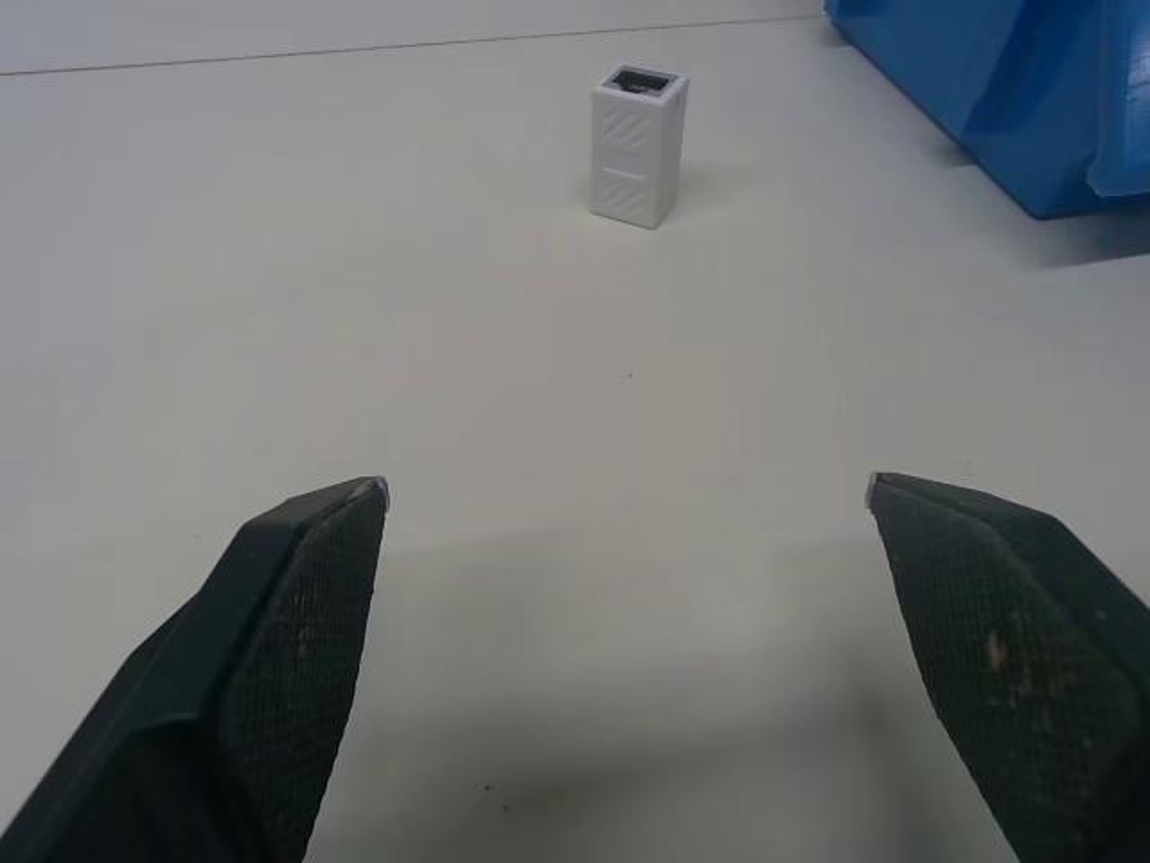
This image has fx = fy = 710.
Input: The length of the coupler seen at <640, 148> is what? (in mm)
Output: It measures roughly 40 mm.
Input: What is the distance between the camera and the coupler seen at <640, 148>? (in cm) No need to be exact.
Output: 19 cm.
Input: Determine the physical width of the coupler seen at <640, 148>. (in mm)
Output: Close to 25 mm.
